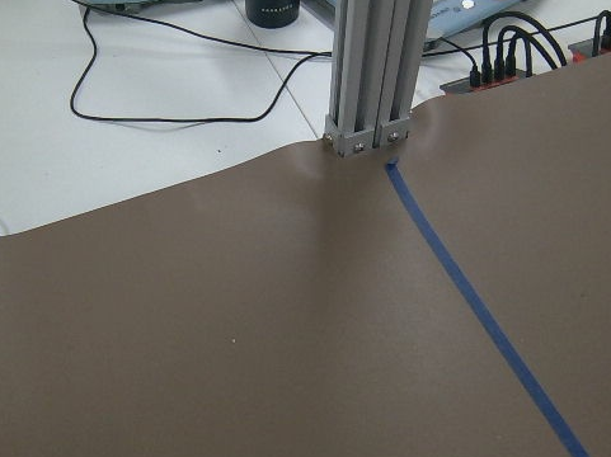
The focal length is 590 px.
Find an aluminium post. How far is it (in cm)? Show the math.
Location: (371, 66)
Edges: (333, 61), (418, 69)
Span in the image = √((418 - 333)² + (69 - 61)²) = 85 px
True span ≈ 6.6 cm
Depth = focal length × true span / span in the image = 590 × 6.6 / 85 = 45.8 cm
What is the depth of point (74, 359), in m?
0.408
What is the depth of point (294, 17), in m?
0.762
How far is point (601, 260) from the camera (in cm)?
43.9
